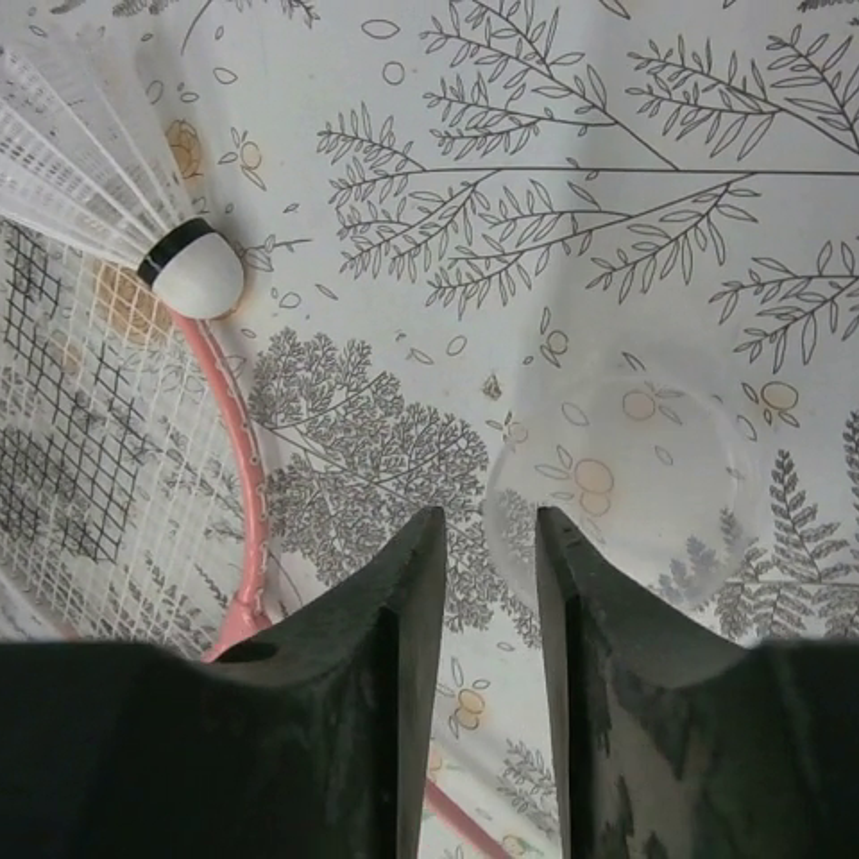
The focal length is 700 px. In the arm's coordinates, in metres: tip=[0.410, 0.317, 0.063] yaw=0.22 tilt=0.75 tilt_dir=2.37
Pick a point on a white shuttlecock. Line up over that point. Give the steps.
White shuttlecock: pixel (92, 161)
Going straight down, the gripper lands at: (571, 465)
Error right in the image ≈ -0.123 m
Error up in the image ≈ 0.083 m
Image right, in the arm's axes = (cos(yaw), sin(yaw)) = (cos(0.22), sin(0.22)) = (0.976, 0.218)
Image up, in the arm's axes = (-sin(yaw), cos(yaw)) = (-0.218, 0.976)
Move = error right × image right + error up × image up = -0.123 × (0.976, 0.218) + 0.083 × (-0.218, 0.976) = (-0.138, 0.054) m
Goal = tip + move = (0.410, 0.317) + (-0.138, 0.054) = (0.272, 0.371) m
Length of the move = √((-0.138)² + 0.054²) = 0.148 m
Already lined up (within 0.02 m)? 0.148 ≥ 0.02, so no
